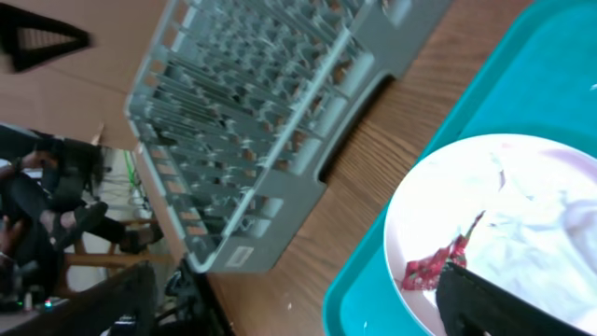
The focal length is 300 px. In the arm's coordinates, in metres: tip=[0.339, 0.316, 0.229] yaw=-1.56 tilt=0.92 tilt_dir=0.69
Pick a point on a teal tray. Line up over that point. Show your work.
Teal tray: at (529, 96)
Going straight down, the gripper lands at: (457, 254)
Error right in the picture ≈ 0.067 m
Error up in the picture ≈ 0.135 m
Picture right, in the arm's axes = (cos(yaw), sin(yaw)) = (cos(-1.56), sin(-1.56)) = (0.011, -1.000)
Picture up, in the arm's axes = (-sin(yaw), cos(yaw)) = (1.000, 0.011)
Move = error right × picture right + error up × picture up = 0.067 × (0.011, -1.000) + 0.135 × (1.000, 0.011) = (0.136, -0.066) m
Goal = tip + move = (0.339, 0.316) + (0.136, -0.066) = (0.475, 0.250) m
Length of the move = √(0.136² + (-0.066)²) = 0.151 m
Already lined up (within 0.02 m)? 0.151 ≥ 0.02, so no
